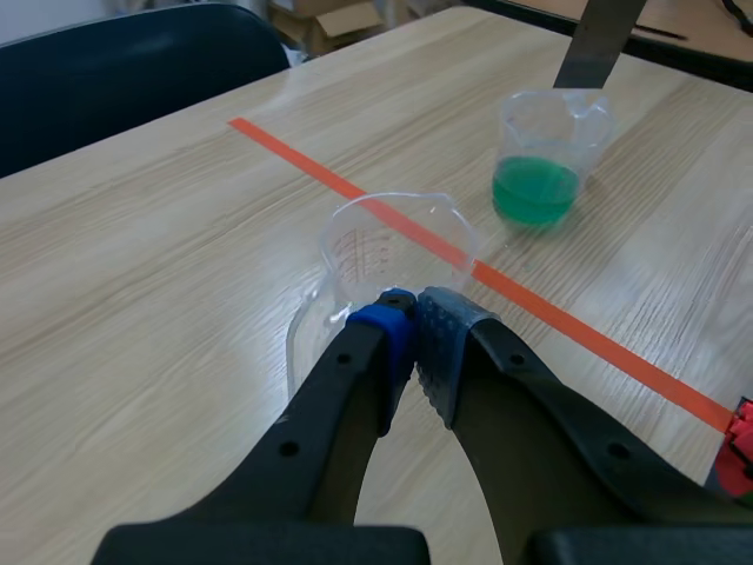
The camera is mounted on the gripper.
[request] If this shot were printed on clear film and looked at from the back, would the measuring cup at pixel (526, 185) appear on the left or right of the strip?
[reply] right
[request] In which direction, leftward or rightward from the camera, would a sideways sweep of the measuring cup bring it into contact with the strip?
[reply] rightward
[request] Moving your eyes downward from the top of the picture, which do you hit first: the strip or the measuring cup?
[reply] the measuring cup
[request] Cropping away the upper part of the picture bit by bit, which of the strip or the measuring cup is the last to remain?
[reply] the strip
